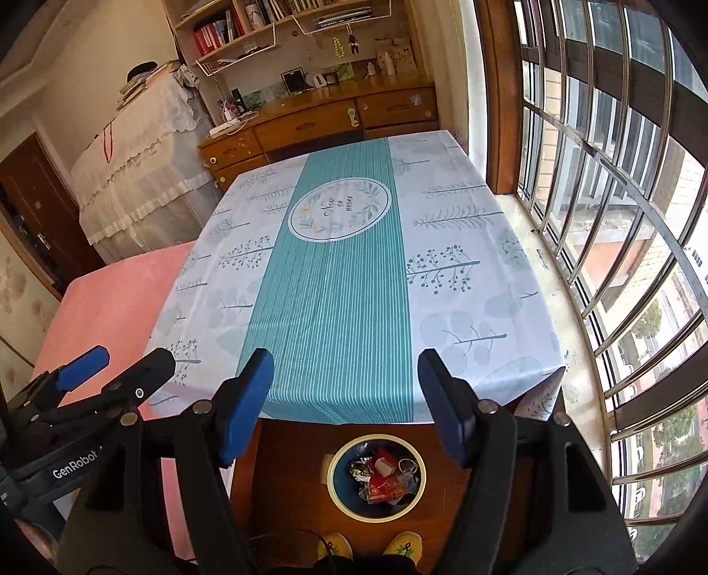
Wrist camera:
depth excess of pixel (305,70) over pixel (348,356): 35.9 inches
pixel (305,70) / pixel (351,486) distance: 75.2 inches
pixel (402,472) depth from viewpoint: 23.2 inches
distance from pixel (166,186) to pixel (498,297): 62.8 inches
